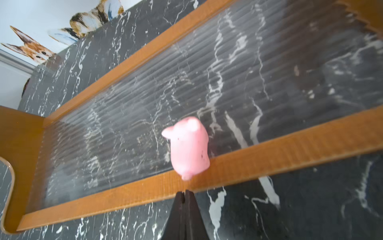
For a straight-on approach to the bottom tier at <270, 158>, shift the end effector 2.2 inches right and 1.0 inches up.
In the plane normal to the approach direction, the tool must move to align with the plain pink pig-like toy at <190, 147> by 0.1 inches right and 1.2 inches up.
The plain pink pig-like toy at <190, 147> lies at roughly 3.7 inches from the camera.
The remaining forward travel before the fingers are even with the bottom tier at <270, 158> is 0.4 inches.
